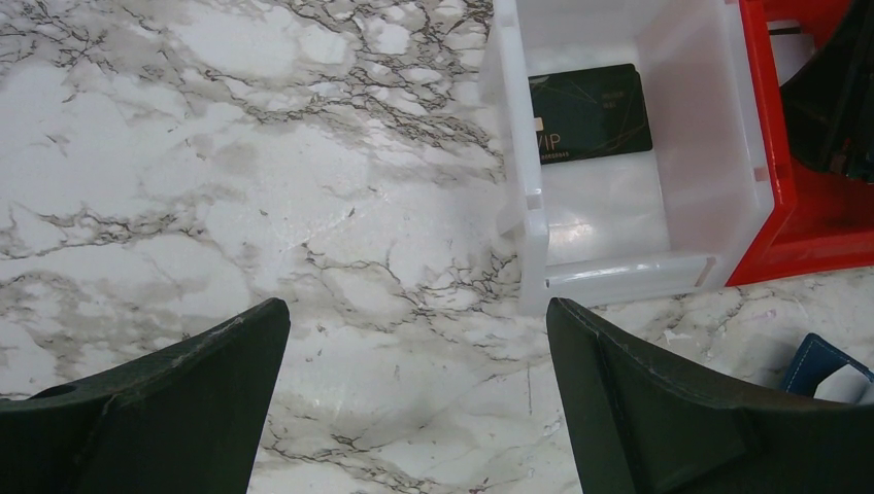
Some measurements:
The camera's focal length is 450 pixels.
Compute the distance along the gripper's forward axis from the finger tips to the black credit card. Use centimetres.
Answer: 17.1 centimetres
Give the distance from the end effector fingertips to the white bin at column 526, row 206. Use centimetres.
Answer: 8.3 centimetres
left or right for the black credit card
Answer: Right
